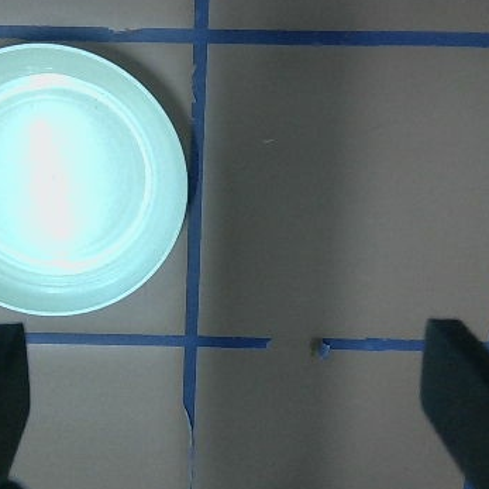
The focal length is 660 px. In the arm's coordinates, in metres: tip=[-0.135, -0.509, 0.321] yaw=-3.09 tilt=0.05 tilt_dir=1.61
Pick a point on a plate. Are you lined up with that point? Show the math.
Plate: at (48, 176)
Where the gripper would land: (202, 120)
Error right in the picture ≈ -0.111 m
Error up in the picture ≈ -0.038 m
Picture right, in the arm's axes = (cos(yaw), sin(yaw)) = (cos(-3.09), sin(-3.09)) = (-0.999, -0.052)
Picture up, in the arm's axes = (-sin(yaw), cos(yaw)) = (0.052, -0.999)
Move = error right × picture right + error up × picture up = -0.111 × (-0.999, -0.052) + (-0.038) × (0.052, -0.999) = (0.109, 0.044) m
Target = tip + move = (-0.135, -0.509) + (0.109, 0.044) = (-0.026, -0.465) m
Length of the move = √(0.109² + 0.044²) = 0.118 m
Lined up (within 0.02 m)? 0.118 ≥ 0.02, so no
